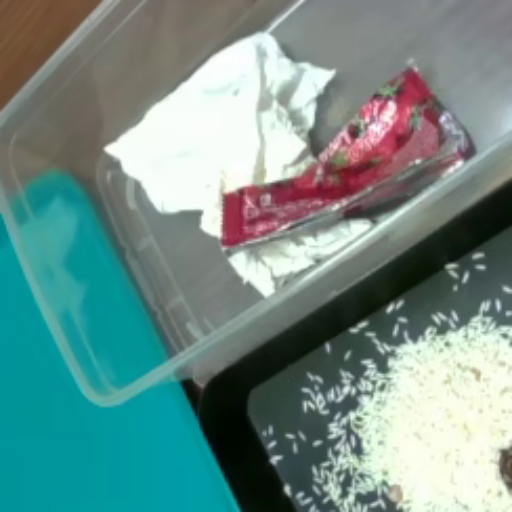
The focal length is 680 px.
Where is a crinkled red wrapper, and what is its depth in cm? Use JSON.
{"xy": [403, 143], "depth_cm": 35.0}
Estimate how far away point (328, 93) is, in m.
0.39
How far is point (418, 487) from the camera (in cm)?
36.4
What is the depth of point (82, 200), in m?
0.47
